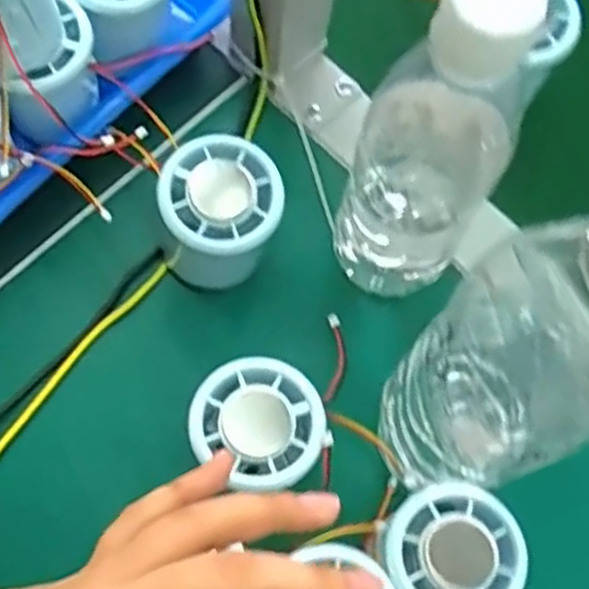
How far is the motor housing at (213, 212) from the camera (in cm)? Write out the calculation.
Endpoints: (220, 134), (220, 291)
Physical span: about 7.6 cm
Span in the image = 291 - 134 = 157 px
Focal length: about 780 px
Depth = focal length * physical span / span in the image = 780 * 7.6 / 157 = 37.8 cm
